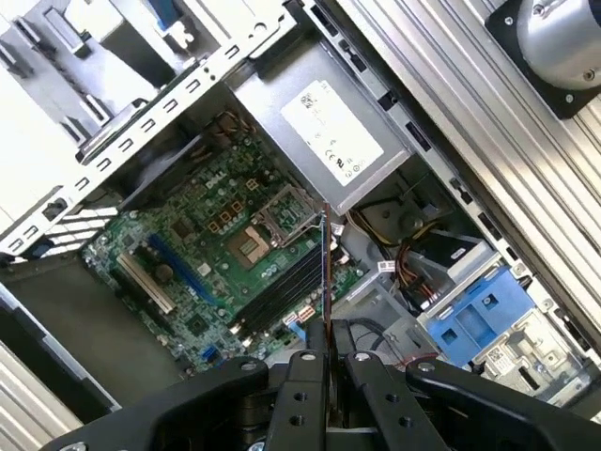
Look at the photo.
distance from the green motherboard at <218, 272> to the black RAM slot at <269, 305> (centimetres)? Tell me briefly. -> About 7.4 centimeters.
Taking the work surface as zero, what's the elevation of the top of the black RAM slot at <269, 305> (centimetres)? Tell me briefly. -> Its top is 1.9 centimeters up.
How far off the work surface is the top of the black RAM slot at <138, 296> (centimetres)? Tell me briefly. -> It reaches 2.1 centimeters.
